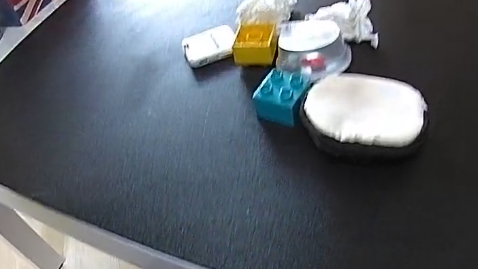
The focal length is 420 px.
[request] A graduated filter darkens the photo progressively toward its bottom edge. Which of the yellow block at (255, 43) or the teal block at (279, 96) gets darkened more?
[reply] the teal block
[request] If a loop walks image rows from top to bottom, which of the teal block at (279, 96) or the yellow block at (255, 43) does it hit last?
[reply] the teal block
